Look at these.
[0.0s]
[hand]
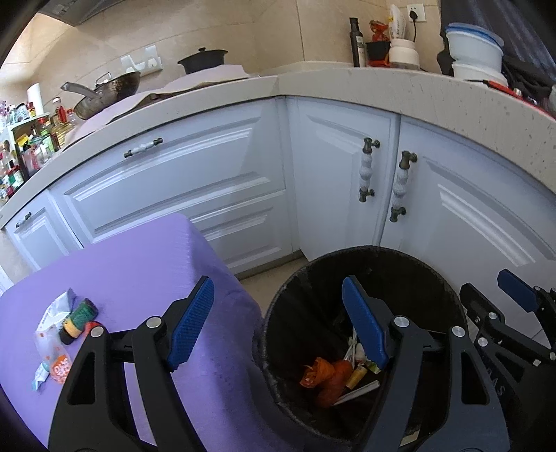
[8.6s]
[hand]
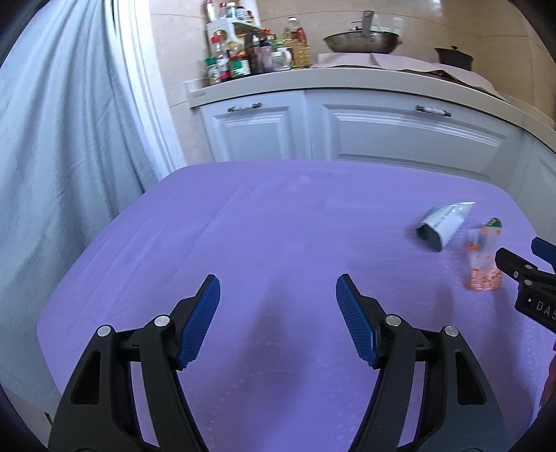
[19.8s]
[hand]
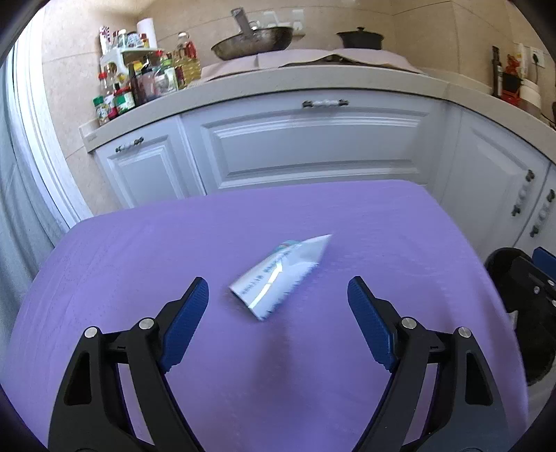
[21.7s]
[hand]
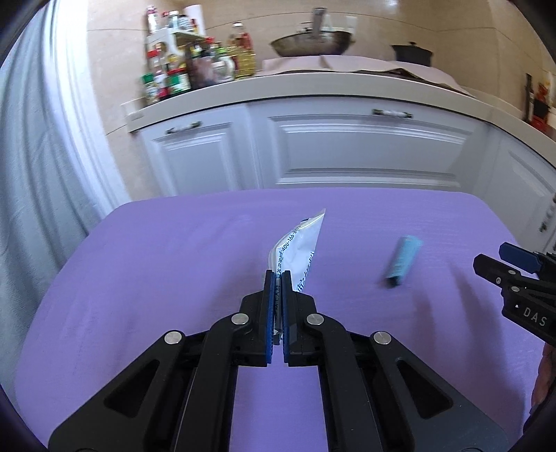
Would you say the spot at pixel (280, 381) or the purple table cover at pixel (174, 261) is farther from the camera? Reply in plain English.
That would be the purple table cover at pixel (174, 261).
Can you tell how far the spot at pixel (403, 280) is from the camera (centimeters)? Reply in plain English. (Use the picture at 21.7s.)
That's 18.2 cm.
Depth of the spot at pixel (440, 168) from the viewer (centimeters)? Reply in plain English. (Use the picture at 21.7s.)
Depth: 54.0 cm.
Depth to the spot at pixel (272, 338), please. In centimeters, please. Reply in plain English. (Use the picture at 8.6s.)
I'd say 15.3 cm.
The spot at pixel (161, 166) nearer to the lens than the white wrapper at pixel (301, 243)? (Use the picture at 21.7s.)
no
